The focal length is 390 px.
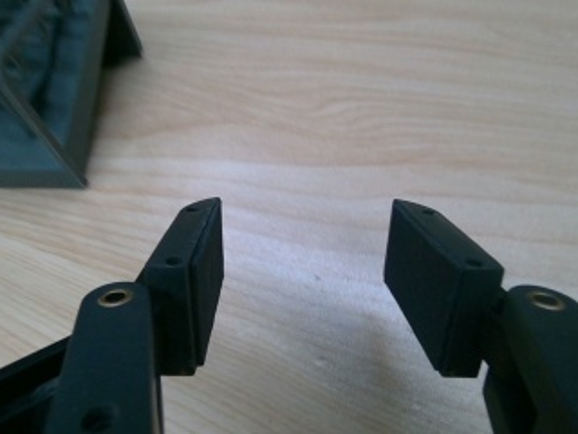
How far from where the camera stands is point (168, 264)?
7.2cm

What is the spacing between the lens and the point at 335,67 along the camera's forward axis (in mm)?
194

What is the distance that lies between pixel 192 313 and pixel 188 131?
123 millimetres

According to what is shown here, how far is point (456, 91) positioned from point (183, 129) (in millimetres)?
125

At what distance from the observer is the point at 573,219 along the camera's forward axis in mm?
142

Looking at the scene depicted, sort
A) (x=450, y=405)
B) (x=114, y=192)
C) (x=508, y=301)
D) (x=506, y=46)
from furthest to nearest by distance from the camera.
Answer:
(x=506, y=46) → (x=114, y=192) → (x=450, y=405) → (x=508, y=301)

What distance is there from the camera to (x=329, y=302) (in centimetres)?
13.4

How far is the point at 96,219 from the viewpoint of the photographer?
0.158m

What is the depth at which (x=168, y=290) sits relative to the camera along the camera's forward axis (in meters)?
0.072

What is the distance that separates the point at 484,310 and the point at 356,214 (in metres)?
0.078

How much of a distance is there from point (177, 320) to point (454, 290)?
53 mm

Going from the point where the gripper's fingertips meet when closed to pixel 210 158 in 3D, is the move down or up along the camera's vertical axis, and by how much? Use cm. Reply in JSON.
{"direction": "up", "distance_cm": 3.2}

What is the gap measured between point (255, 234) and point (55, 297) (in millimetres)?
78

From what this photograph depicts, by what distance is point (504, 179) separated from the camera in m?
0.153

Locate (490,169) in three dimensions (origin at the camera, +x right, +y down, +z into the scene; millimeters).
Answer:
(78, -19, 155)

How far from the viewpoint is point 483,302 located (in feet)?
0.246

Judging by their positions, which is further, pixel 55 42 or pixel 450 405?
pixel 55 42

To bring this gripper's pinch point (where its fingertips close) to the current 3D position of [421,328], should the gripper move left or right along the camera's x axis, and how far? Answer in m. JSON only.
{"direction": "right", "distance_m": 0.025}

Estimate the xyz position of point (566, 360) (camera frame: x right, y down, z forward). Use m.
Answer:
(0.040, 0.021, 0.057)

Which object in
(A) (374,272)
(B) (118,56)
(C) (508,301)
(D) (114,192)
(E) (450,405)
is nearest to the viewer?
(C) (508,301)

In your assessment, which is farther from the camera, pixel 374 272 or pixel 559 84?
pixel 559 84

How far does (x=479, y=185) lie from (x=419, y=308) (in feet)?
0.274

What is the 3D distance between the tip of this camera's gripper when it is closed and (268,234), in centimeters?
3.8

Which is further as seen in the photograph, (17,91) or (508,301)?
(17,91)

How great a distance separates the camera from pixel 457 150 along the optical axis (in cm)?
16.1

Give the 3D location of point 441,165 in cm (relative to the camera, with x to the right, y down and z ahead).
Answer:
(6.0, -2.0, 15.8)

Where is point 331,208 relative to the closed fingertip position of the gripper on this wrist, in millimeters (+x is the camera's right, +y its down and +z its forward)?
(12, -10, 39)
